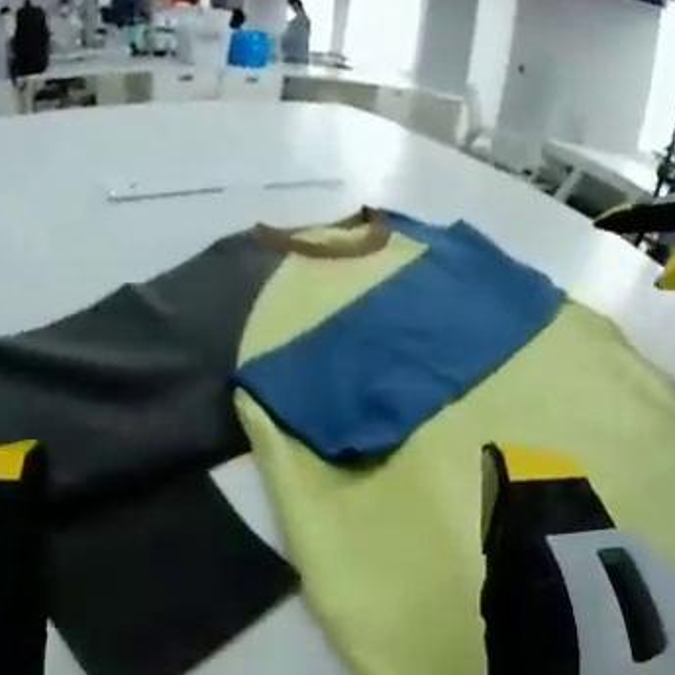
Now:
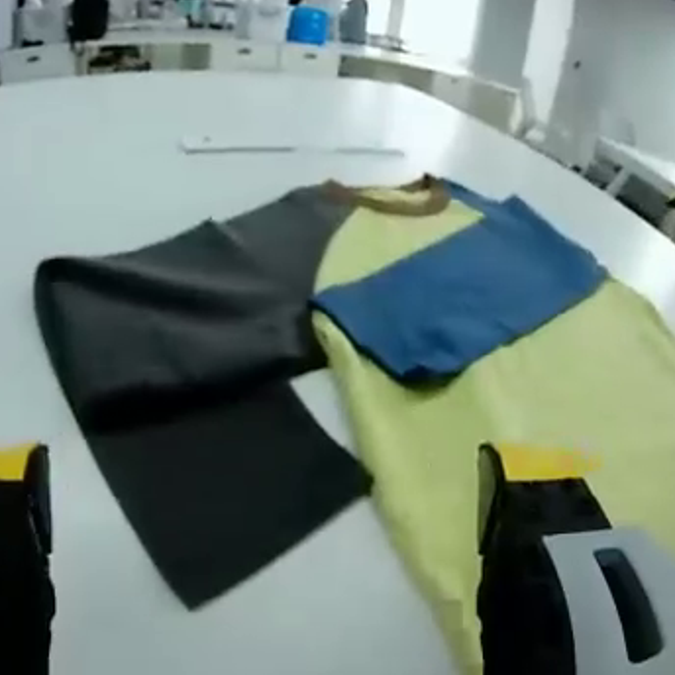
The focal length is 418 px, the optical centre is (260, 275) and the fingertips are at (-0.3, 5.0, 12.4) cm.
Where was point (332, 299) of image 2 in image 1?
[255, 372]
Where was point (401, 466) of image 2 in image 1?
[333, 559]
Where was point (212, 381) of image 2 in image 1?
[127, 476]
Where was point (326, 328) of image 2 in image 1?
[248, 408]
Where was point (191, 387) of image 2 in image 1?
[104, 484]
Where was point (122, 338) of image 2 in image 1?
[36, 431]
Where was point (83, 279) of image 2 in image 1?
out of view
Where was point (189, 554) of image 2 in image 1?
[117, 658]
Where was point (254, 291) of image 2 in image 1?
[171, 367]
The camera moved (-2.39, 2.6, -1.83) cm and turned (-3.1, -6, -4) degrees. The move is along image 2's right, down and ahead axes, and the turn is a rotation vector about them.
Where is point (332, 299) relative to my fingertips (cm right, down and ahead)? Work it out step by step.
Same point in image 1: (255, 372)
Lens distortion: small
With the camera's turn undone = (255, 372) rotated by (3.1, 6, 4) degrees = (293, 350)
Disparity in y = 350 - 299 = 51 px
Pixels from centre = 350 - 275 = 75 px
Depth = (focal length * move down - pixels from centre * move ahead) / disparity = (418 * 2.6 - 75 * (-1.83)) / 51 = (1086.8 - (-137.25)) / 51 = 1224.05 / 51 = 24.0 cm
Right of the camera = (x - centre x) * depth / focal length = (332 - 260) * 24.0 / 418 = 4.1 cm
Down from the camera = (y - centre y) * depth / focal length = (299 - 275) * 24.0 / 418 = 1.4 cm
From the fingertips = (right, down, depth) - fingertips = (4.1, 1.4, 24.0) - (-0.3, 5.0, 12.4) = (4.4, -3.6, 11.6) cm
Between the fingers? no
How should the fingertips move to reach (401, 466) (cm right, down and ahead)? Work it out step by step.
Same point in image 1: (333, 559)
Lens distortion: too large to triangulate
Depth by eye ~ 16.1 cm
Right of the camera ~ 6.1 cm
Down from the camera ~ 8.3 cm
From the fingertips = (right, down, depth) - fingertips = (6.1, 8.3, 16.1) - (-0.3, 5.0, 12.4) = (6.4, 3.3, 3.7) cm
Between the fingers? no
